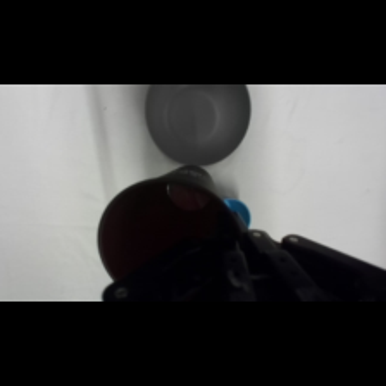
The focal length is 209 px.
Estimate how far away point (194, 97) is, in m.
0.386
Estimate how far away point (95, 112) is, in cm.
38.0
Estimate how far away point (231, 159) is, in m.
0.425
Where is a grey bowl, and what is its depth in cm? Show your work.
Position in the image: (197, 119)
Endpoints: (147, 125), (247, 125)
Size in the image = 247 - 147 = 100 px
Physical size ≈ 17.4 cm
Distance from the camera = focal length × physical size / size in the image = 209 × 17.4 / 100 = 36.4 cm
